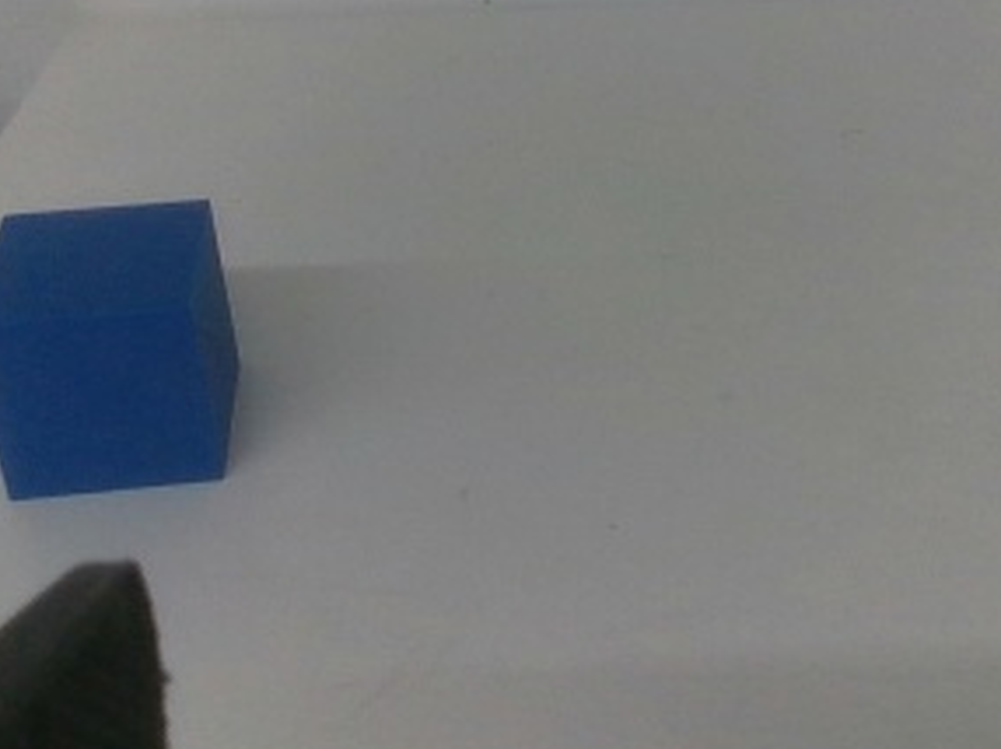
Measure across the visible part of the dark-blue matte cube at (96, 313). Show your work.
Real size ≈ 6.9 cm
Edges: (86, 211), (113, 486)
Apparent size = √((113 - 86)² + (486 - 211)²) = 276 px
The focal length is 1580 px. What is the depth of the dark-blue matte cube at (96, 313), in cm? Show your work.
Depth = focal length × real size / apparent size = 1580 × 6.9 / 276 = 39.5 cm
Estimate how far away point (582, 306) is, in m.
0.449
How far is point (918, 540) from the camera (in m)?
0.358
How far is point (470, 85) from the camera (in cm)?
57.9
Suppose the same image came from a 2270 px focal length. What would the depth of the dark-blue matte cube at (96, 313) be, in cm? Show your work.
Depth = focal length × real size / apparent size = 2270 × 6.9 / 276 = 56.8 cm
